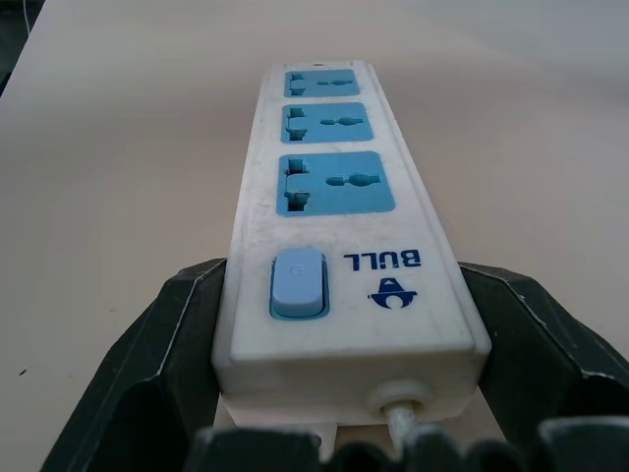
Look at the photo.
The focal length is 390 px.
How far is the spot at [377, 150] from me, looking through this camera? approximately 124 mm
How far is the blue switch at [298, 283] from where the picture was taken? approximately 78 mm
Find the distance between the spot at [436, 354] and the camera. approximately 71 mm
Estimate, in the real 3D scene, the distance from the spot at [370, 107] to the spot at [143, 378]. approximately 125 mm
Kindly provide the distance between the spot at [436, 354] and the blue switch at [298, 283]. approximately 29 mm
